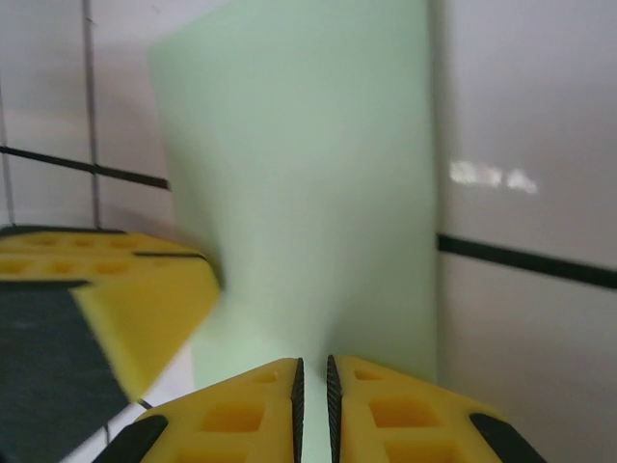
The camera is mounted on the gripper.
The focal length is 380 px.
Would you say pixel (345, 430) or pixel (93, 163) is farther from the camera?
[1] pixel (345, 430)
[2] pixel (93, 163)
2

In the actual world, pixel (309, 300) is how far from pixel (592, 43)?
[1] 81 millimetres
[2] 39 millimetres
[3] 19 millimetres
1

is pixel (592, 43) behind pixel (309, 300) depth-wise
[1] Yes
[2] No
2

Looking at this photo, what's the depth of pixel (580, 109)?
[1] 66 millimetres
[2] 37 millimetres
1

What is the depth value of pixel (36, 425)?
[1] 48 millimetres
[2] 25 millimetres
[3] 94 millimetres
[4] 13 millimetres
3

How far does the camera sit from pixel (478, 219)?
[1] 79 millimetres
[2] 166 millimetres
1

